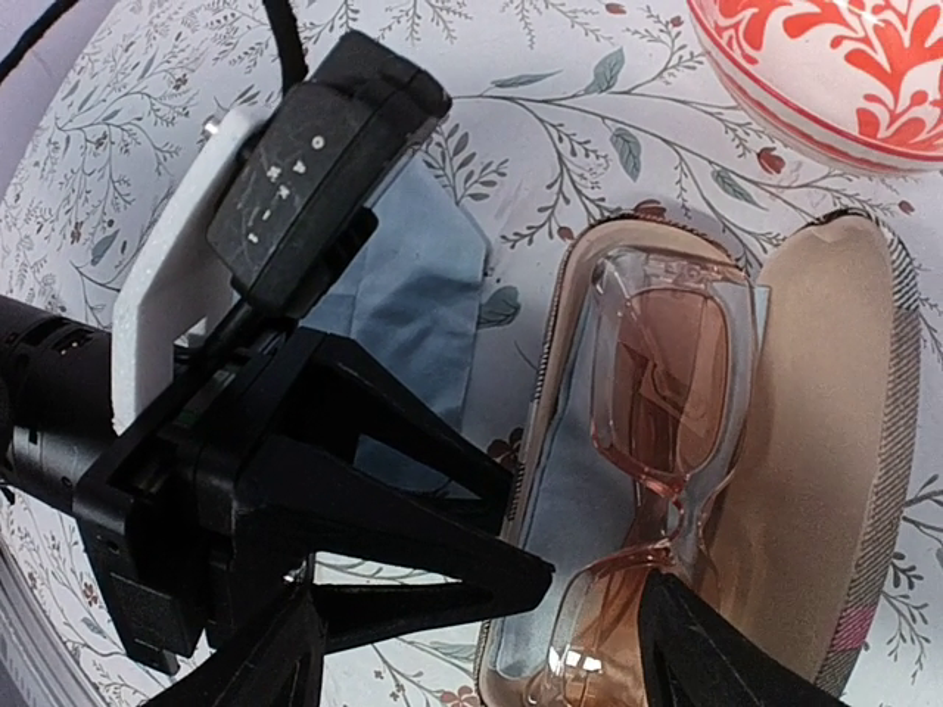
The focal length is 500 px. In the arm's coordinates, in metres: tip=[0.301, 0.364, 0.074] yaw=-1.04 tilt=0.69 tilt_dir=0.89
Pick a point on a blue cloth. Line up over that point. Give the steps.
Blue cloth: pixel (407, 298)
Going straight down, the gripper lands at: (500, 585)
Error right in the picture ≈ -0.043 m
Error up in the picture ≈ 0.088 m
Picture right, in the arm's axes = (cos(yaw), sin(yaw)) = (cos(-1.04), sin(-1.04)) = (0.506, -0.862)
Picture up, in the arm's axes = (-sin(yaw), cos(yaw)) = (0.862, 0.506)
Move = error right × picture right + error up × picture up = -0.043 × (0.506, -0.862) + 0.088 × (0.862, 0.506) = (0.054, 0.082) m
Target = tip + move = (0.301, 0.364) + (0.054, 0.082) = (0.355, 0.446) m
Distance to move = √(0.054² + 0.082²) = 0.098 m
Lined up already (within 0.02 m)? 0.098 ≥ 0.02, so no
